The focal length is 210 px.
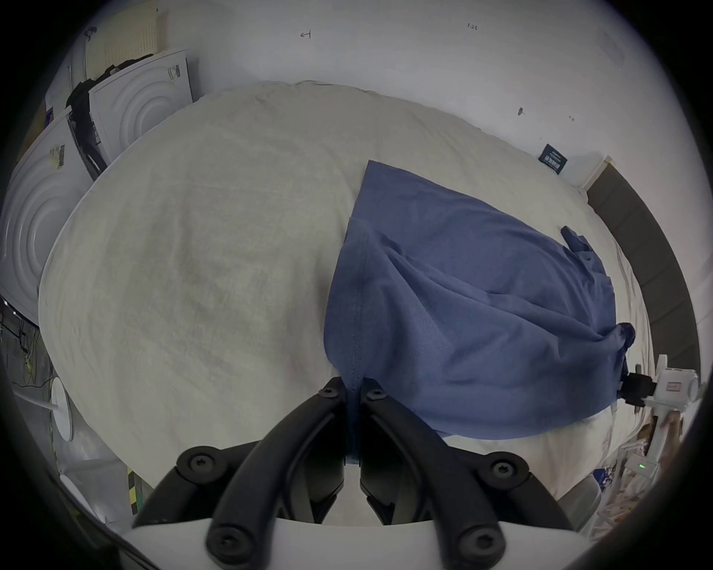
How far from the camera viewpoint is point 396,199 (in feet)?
0.793

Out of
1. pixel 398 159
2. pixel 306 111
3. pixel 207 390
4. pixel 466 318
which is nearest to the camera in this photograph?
pixel 207 390

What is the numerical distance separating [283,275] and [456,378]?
17.3 centimetres

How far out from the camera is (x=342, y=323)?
0.157 metres

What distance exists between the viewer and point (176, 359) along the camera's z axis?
13.0 cm

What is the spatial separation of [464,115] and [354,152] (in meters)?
0.815

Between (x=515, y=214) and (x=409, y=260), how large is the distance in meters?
0.270

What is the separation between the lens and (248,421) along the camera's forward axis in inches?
4.87

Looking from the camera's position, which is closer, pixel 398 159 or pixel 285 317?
pixel 285 317

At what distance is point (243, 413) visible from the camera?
0.125m

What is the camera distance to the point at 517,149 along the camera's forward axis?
61.9cm

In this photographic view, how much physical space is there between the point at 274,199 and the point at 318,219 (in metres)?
0.063

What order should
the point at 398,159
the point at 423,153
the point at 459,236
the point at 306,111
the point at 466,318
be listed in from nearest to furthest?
the point at 466,318 → the point at 459,236 → the point at 398,159 → the point at 423,153 → the point at 306,111

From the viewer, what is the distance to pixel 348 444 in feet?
0.267

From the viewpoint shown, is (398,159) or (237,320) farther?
(398,159)

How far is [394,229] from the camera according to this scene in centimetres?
21.9

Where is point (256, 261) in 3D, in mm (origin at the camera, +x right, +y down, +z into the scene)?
(-93, -23, 182)

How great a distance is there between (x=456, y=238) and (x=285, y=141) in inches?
11.86

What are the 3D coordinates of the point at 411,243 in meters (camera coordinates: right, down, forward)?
(0.057, -0.044, 0.213)

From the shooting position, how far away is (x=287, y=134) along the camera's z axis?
29.7 cm

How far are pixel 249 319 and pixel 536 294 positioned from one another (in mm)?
333

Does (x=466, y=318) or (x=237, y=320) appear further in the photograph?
(x=466, y=318)

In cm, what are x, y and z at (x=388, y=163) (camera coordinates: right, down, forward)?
(4.8, -18.7, 28.5)
